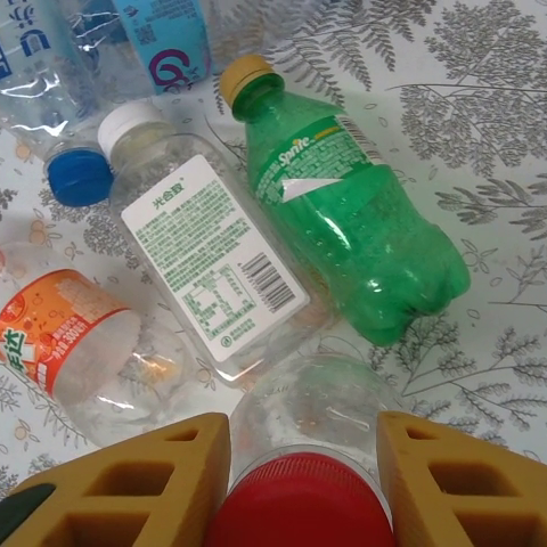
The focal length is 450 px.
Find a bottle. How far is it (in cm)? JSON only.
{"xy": [392, 270], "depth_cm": 19.2}
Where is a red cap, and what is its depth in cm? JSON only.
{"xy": [303, 500], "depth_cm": 6.8}
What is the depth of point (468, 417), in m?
0.231
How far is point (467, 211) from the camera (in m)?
0.244
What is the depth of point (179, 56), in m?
0.233
